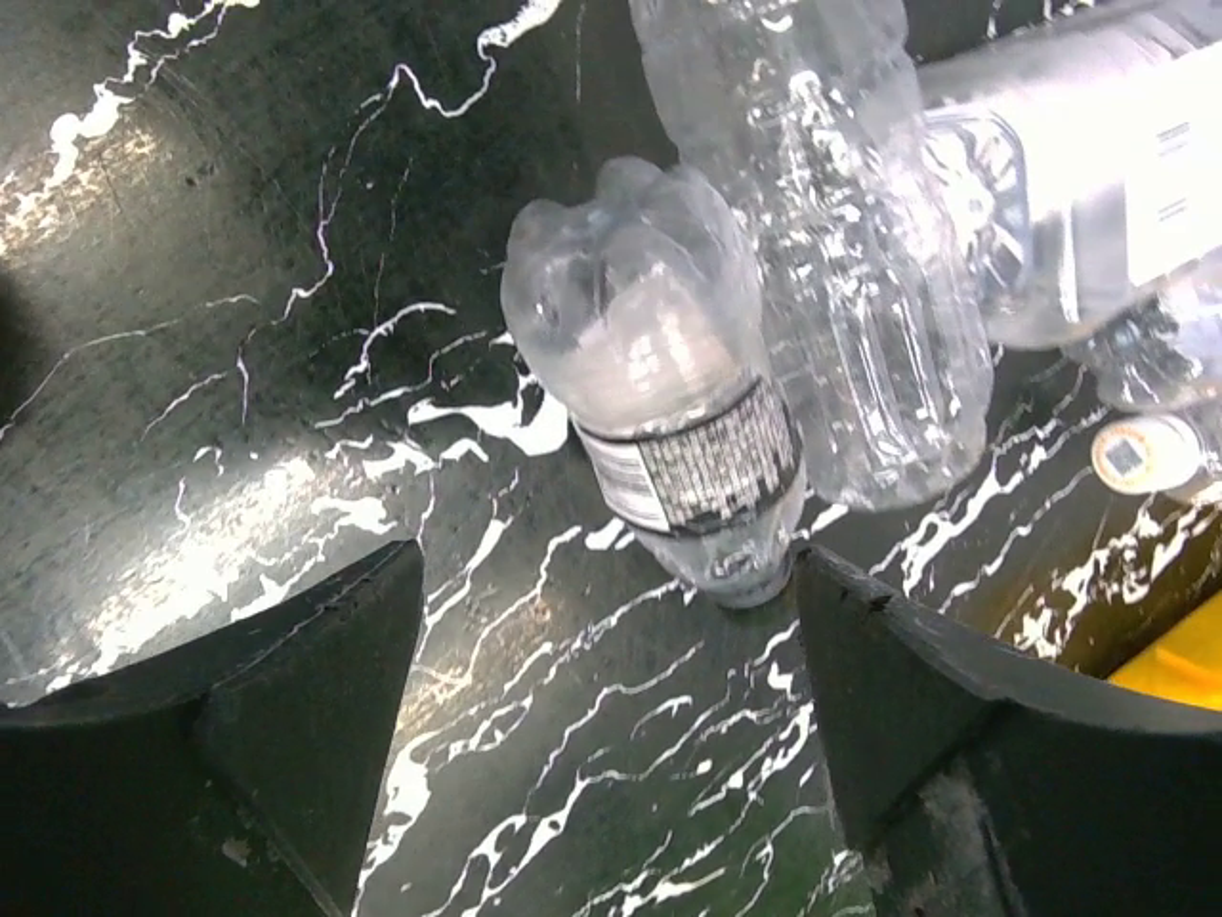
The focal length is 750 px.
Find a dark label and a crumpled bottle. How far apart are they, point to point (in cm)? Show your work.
Dark label: pixel (718, 461), depth: about 18.8 cm
Crumpled bottle: pixel (842, 270), depth: about 19.3 cm
Gap in the image plane: about 6.0 cm
Depth gap = 19.3 - 18.8 = 0.5 cm
Total distance = sqrt(gap in the image plane^2 + depth gap^2) = sqrt(6.0^2 + 0.5^2) = 6.0 cm
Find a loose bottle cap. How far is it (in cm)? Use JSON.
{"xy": [1148, 451], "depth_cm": 29.5}
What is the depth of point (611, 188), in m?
0.171
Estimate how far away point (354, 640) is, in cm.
11.2
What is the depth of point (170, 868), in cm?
6.8
